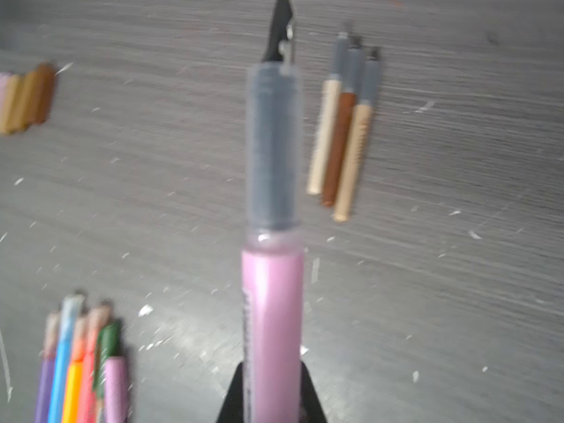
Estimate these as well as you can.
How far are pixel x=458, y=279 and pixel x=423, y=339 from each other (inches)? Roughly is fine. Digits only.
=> 2
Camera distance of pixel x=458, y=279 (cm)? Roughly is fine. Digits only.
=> 22
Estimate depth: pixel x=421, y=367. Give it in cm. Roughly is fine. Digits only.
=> 22
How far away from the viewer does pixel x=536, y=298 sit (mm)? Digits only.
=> 207
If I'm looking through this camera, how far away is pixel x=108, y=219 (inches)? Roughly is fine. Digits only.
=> 12
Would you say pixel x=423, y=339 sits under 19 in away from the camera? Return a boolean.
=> True
